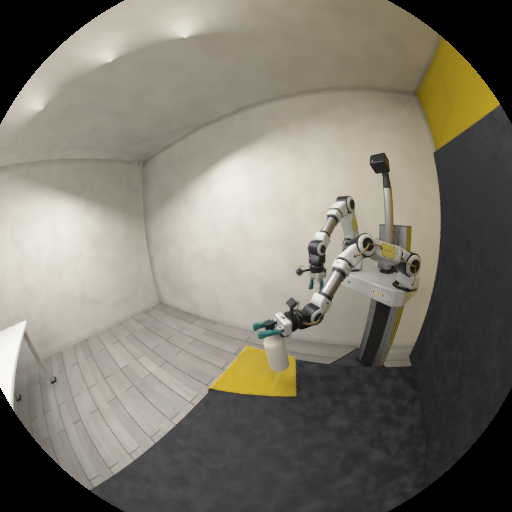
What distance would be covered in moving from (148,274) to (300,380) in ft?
9.788

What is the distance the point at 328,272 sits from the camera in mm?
1472

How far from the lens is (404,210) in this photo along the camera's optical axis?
104.4cm

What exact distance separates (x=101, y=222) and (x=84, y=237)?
359 mm

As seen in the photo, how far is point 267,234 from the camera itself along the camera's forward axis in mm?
1659

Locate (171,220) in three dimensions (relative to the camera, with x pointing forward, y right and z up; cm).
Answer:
(225.2, -121.2, 50.9)

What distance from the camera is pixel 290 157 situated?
54.60 inches

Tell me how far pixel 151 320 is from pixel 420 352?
298.6cm

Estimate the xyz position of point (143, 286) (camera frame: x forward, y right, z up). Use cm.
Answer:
(255.5, -196.2, -53.2)

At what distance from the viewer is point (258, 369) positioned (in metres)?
0.592

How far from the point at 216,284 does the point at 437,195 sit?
2.578 m

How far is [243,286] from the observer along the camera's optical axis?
1.920 metres

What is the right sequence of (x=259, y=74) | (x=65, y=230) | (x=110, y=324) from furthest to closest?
(x=110, y=324) → (x=65, y=230) → (x=259, y=74)

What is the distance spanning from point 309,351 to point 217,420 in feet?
4.694

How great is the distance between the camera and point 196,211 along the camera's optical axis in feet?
6.564

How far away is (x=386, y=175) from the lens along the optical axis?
0.654m

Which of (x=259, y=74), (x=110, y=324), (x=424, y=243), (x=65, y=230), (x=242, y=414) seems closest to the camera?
(x=242, y=414)

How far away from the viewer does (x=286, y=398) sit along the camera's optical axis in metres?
0.442

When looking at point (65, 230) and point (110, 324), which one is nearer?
point (65, 230)

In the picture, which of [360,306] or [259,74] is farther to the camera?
[360,306]

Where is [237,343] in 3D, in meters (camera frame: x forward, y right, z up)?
(1.780, -0.209, -0.987)

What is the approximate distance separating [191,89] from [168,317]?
115.20 inches
